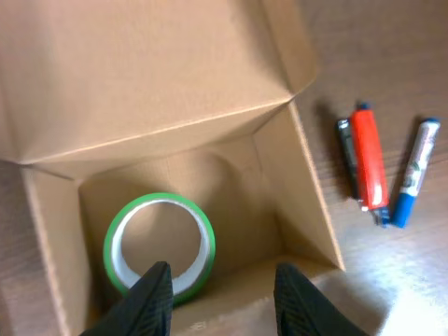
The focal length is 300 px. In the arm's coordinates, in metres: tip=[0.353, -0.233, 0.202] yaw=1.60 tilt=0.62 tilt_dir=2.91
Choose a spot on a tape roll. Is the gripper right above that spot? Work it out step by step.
Tape roll: at (190, 288)
Going straight down, the gripper lands at: (187, 232)
Offset right in the image ≈ 0.002 m
Offset up in the image ≈ -0.041 m
Image right, in the arm's axes = (cos(yaw), sin(yaw)) = (cos(1.60), sin(1.60)) = (-0.029, 1.000)
Image up, in the arm's axes = (-sin(yaw), cos(yaw)) = (-1.000, -0.029)
Move = offset right · image right + offset up · image up = 0.002 · (-0.029, 1.000) + (-0.041) · (-1.000, -0.029) = (0.041, 0.003) m
Target = tip + move = (0.353, -0.233) + (0.041, 0.003) = (0.394, -0.230) m
Length of the move = √(0.041² + 0.003²) = 0.041 m
Lined up (within 0.02 m)? 0.041 ≥ 0.02, so no
